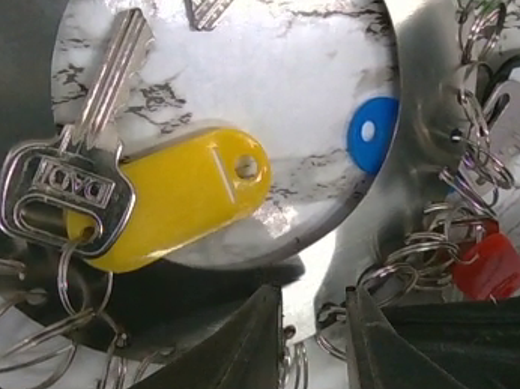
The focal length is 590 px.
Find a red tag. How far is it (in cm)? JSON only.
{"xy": [492, 271], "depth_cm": 18.1}
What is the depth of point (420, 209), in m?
0.176
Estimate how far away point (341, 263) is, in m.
0.170
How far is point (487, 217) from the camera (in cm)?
18.1
